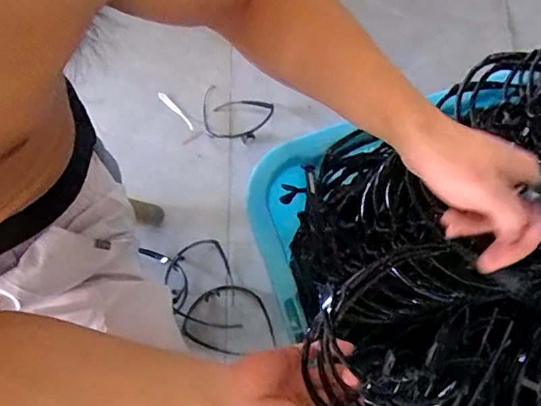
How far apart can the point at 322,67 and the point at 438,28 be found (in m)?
0.83

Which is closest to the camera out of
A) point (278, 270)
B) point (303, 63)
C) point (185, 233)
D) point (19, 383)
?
point (19, 383)

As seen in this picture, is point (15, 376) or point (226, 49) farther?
point (226, 49)

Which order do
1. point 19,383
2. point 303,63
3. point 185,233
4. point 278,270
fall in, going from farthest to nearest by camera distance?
1. point 185,233
2. point 278,270
3. point 303,63
4. point 19,383

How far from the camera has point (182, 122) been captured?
104.1 cm

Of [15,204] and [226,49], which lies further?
[226,49]

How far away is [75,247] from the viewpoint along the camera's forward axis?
0.46 m

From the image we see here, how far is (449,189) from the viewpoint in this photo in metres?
0.36

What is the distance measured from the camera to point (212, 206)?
3.253 feet

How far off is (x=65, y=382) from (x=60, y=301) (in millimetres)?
127

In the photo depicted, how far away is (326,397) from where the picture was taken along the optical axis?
1.462ft

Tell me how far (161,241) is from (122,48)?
0.43 meters

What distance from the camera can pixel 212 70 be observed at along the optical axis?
1.05 metres

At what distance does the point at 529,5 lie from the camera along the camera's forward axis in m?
1.09

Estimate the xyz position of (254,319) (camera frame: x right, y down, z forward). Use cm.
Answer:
(-2.9, 21.4, 90.3)

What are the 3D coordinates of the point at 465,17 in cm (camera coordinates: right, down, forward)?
(44.0, -42.0, 111.0)

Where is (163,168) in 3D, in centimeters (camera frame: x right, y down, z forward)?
(-22.4, -7.3, 102.9)

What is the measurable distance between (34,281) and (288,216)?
334mm

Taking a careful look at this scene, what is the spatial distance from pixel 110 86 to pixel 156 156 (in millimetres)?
189

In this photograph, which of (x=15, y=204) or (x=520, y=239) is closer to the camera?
(x=520, y=239)

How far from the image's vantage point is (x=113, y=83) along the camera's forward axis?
106.3cm

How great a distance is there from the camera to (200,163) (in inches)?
40.09

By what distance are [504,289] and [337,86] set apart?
0.26 meters
